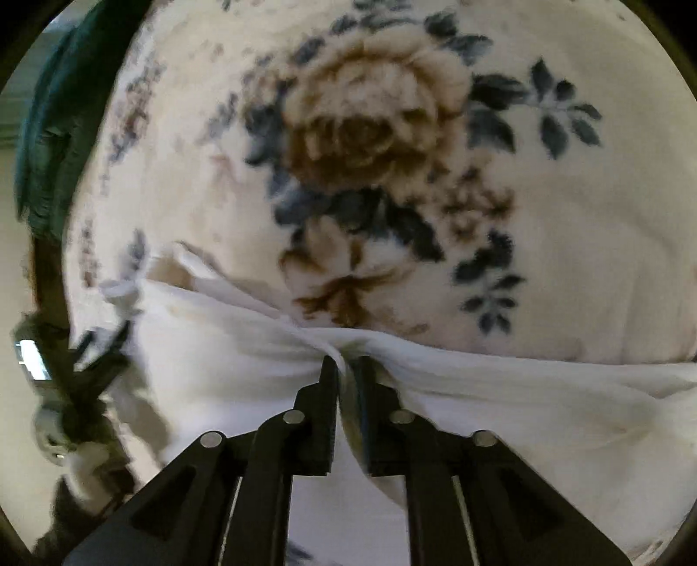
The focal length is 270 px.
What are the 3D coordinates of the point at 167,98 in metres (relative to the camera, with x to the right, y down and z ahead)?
(-0.178, -0.196, 0.167)

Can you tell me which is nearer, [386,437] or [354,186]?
[386,437]

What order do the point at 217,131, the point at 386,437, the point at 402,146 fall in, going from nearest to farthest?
1. the point at 386,437
2. the point at 402,146
3. the point at 217,131

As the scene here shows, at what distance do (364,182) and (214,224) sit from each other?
0.11 meters

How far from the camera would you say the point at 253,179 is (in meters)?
0.14

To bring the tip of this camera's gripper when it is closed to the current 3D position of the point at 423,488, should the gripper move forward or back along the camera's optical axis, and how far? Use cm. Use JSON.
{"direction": "back", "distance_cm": 8.2}

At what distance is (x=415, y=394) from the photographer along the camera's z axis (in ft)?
0.39

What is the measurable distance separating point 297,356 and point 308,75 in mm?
153

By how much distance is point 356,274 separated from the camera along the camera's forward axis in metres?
0.13

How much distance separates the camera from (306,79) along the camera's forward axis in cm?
11.3

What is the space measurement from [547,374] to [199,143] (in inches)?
10.24

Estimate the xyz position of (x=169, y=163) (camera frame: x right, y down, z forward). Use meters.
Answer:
(-0.152, -0.113, 0.174)

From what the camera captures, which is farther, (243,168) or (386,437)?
(243,168)

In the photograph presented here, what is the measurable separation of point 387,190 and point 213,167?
12.1 cm

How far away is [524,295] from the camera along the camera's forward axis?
0.322ft

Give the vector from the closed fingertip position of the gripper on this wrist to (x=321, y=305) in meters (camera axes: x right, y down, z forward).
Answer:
(-0.014, -0.031, 0.009)

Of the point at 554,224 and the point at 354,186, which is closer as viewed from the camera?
the point at 554,224

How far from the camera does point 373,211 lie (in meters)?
0.12

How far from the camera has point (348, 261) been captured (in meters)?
0.13

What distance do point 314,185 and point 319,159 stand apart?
0.01 meters

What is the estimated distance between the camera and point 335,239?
12.8 cm

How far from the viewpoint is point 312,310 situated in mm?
141

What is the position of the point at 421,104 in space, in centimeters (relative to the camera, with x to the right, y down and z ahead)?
(3.4, -8.7, 9.7)

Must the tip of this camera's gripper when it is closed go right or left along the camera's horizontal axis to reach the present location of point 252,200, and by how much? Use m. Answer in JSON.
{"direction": "left", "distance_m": 0.056}

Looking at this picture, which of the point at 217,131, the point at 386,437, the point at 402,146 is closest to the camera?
the point at 386,437

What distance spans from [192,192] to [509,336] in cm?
21.7

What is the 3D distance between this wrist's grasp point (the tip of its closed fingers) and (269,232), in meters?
0.08
